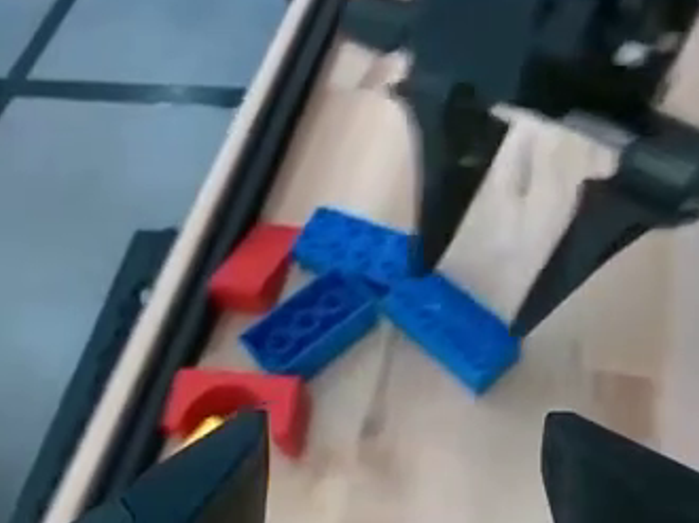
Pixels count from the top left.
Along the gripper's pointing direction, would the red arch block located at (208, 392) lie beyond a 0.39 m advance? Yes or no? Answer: no
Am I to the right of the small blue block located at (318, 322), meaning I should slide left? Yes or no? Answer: yes
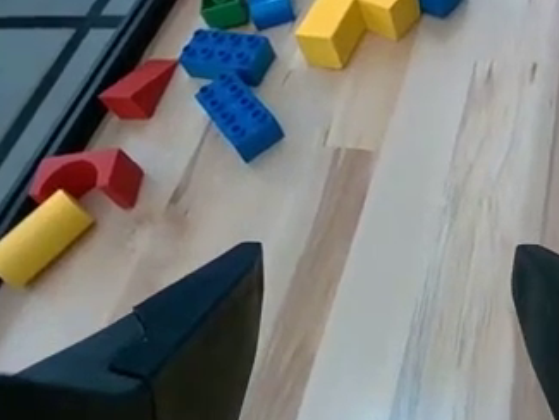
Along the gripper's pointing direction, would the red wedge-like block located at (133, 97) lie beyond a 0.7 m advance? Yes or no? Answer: no
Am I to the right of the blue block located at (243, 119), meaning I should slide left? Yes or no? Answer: yes
